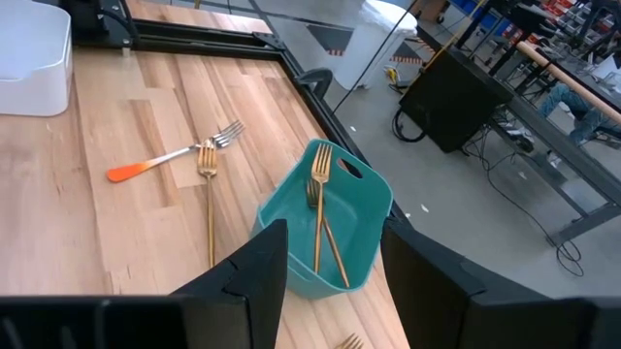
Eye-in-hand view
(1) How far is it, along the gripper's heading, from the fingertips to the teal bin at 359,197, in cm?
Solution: About 35.2 cm along the axis.
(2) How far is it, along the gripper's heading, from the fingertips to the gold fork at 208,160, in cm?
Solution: About 34.3 cm along the axis.
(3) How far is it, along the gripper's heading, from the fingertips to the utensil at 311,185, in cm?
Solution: About 33.6 cm along the axis.
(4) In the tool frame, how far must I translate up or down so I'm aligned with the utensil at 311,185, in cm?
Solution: In the tool frame, the vertical correction needed to align with the utensil at 311,185 is 12.0 cm down.
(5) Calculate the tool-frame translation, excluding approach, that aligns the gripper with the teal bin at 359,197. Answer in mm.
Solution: To line the gripper up with the teal bin at 359,197 in its own frame, it should move 68 mm right and 147 mm down.
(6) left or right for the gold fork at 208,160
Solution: Hmm, left.
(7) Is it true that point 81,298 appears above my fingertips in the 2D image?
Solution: No.
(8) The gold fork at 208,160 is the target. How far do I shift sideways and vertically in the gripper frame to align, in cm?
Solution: The gripper should go 15.8 cm left and 8.4 cm down.
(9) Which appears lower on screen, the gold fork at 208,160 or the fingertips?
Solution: The fingertips are lower in the picture.
